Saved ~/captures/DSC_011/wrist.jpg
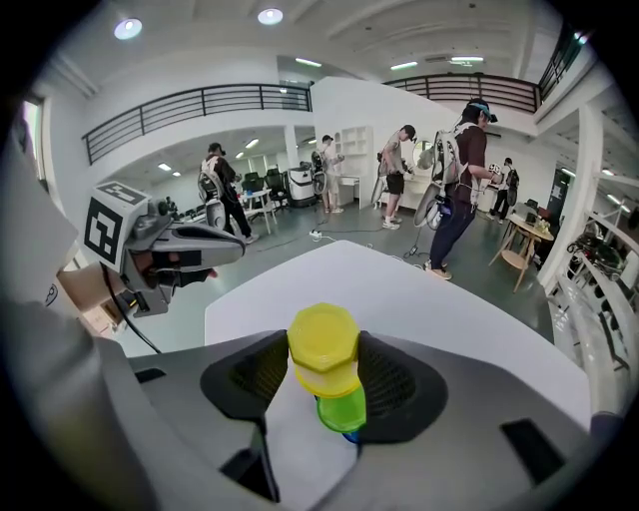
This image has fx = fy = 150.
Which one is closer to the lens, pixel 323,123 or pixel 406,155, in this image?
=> pixel 406,155
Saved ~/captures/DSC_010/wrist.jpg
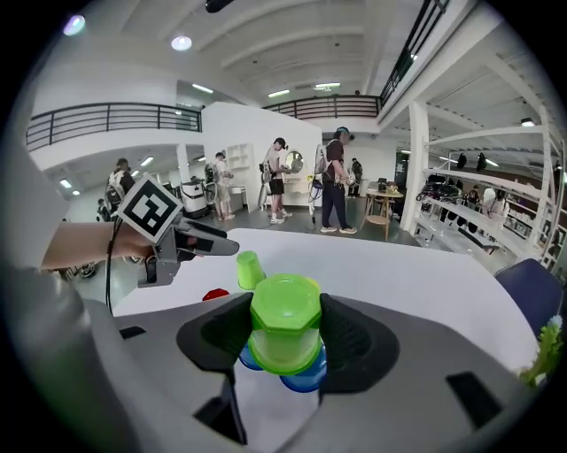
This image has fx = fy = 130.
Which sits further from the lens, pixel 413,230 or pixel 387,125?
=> pixel 387,125
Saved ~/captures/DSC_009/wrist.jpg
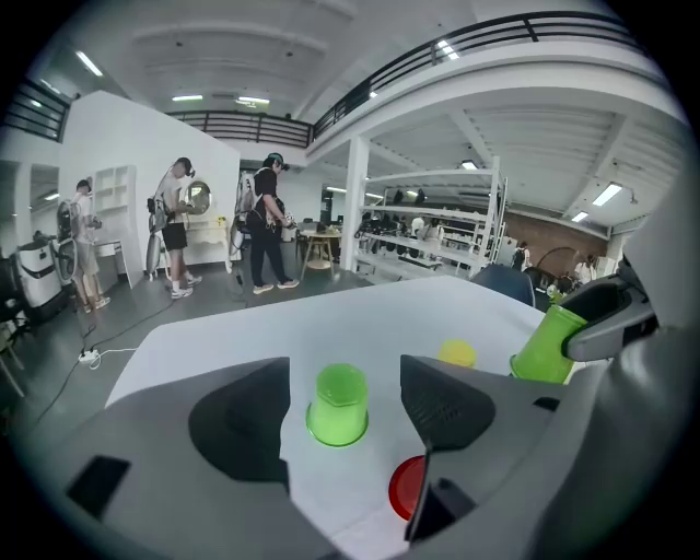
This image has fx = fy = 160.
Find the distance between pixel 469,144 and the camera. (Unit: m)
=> 2.18
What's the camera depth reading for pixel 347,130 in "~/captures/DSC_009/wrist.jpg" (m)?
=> 2.49
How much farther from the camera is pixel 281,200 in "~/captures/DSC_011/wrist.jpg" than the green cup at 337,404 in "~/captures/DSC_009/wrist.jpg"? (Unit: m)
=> 3.64
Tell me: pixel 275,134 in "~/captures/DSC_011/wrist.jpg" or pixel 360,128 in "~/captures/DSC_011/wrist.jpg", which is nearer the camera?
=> pixel 360,128 in "~/captures/DSC_011/wrist.jpg"
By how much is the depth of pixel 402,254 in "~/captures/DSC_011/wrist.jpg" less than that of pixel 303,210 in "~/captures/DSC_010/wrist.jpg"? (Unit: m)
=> 1.70
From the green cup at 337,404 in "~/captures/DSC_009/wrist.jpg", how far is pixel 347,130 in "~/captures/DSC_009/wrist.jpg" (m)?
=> 3.65
